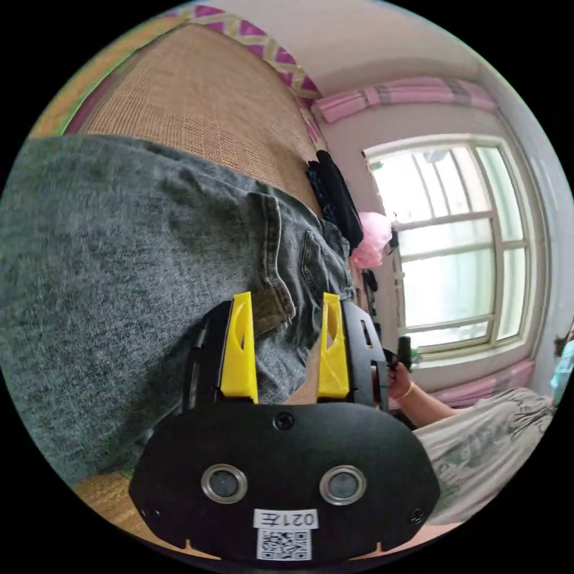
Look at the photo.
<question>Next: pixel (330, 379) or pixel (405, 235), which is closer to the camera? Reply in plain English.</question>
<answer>Pixel (330, 379).</answer>
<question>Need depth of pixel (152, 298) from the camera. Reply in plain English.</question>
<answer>Its depth is about 0.090 m.</answer>
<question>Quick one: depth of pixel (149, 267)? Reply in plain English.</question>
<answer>Looks like 0.091 m.</answer>
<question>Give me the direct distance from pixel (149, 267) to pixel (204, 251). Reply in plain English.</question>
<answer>Straight line: 0.051 m.</answer>
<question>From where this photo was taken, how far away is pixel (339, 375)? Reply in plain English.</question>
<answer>It's 0.068 m away.</answer>
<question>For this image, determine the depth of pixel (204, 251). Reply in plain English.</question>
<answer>About 0.133 m.</answer>
